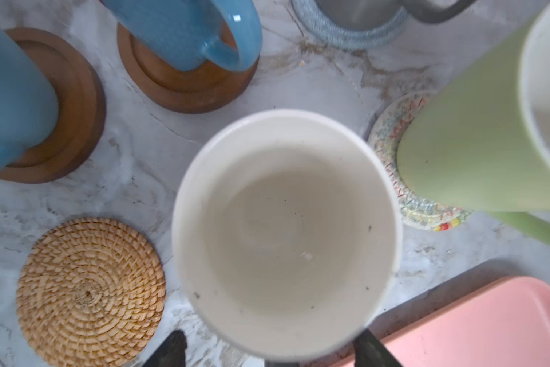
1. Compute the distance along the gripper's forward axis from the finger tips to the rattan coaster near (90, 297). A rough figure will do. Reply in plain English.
Projected onto the approach axis, the distance from the fingertips to the rattan coaster near (90, 297) comes to 6 cm.
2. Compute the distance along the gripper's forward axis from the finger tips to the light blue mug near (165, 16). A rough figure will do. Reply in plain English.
Projected onto the approach axis, the distance from the fingertips to the light blue mug near (165, 16) comes to 8 cm.
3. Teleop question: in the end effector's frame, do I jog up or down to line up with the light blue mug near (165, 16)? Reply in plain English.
In the gripper's frame, the vertical direction toward the light blue mug near (165, 16) is up.
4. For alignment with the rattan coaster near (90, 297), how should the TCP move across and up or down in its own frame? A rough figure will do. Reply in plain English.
In gripper coordinates, pointing the fingers straight at the rattan coaster near (90, 297) calls for a shift of 12 cm to the left and 4 cm down.
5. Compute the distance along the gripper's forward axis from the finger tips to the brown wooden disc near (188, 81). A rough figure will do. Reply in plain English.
Projected onto the approach axis, the distance from the fingertips to the brown wooden disc near (188, 81) comes to 13 cm.
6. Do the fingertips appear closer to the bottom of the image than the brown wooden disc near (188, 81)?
Yes.
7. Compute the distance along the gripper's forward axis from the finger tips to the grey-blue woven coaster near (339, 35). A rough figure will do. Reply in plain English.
Projected onto the approach axis, the distance from the fingertips to the grey-blue woven coaster near (339, 35) comes to 16 cm.
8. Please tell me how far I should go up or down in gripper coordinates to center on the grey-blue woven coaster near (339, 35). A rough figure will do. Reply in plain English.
The up/down move of the end effector in its own frame that lines it up with the grey-blue woven coaster near (339, 35) is 11 cm up.
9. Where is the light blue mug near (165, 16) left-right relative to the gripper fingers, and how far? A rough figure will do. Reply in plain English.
The side-to-side move that centers the gripper on the light blue mug near (165, 16) is 5 cm to the left.
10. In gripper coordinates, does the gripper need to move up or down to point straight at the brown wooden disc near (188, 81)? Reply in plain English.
For pointing at the brown wooden disc near (188, 81), the required vertical shift in gripper coordinates is up.
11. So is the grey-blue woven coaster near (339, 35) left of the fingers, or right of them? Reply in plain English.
In this image, the grey-blue woven coaster near (339, 35) sits on the gripper's right.
